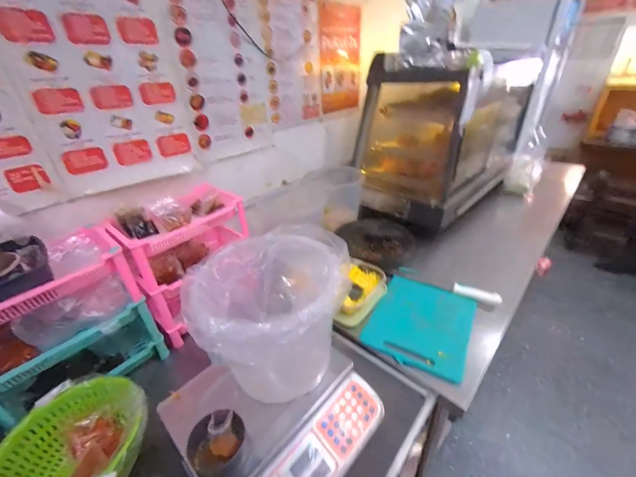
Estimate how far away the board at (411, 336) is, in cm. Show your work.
Edges: (361, 329), (465, 368)
Actual size parallel to the image plane ≈ 30.6 cm
Size in the image = √((465 - 361)² + (368 - 329)²) = 111 px
Focal length ≈ 290 px
Depth = focal length × actual size / size in the image = 290 × 30.6 / 111 = 79.9 cm
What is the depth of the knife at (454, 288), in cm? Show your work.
Edges: (398, 272), (503, 302)
Actual size parallel to the image plane ≈ 34.0 cm
Size in the image = √((503 - 398)² + (302 - 272)²) = 109 px
Depth = focal length × actual size / size in the image = 290 × 34.0 / 109 = 90.5 cm
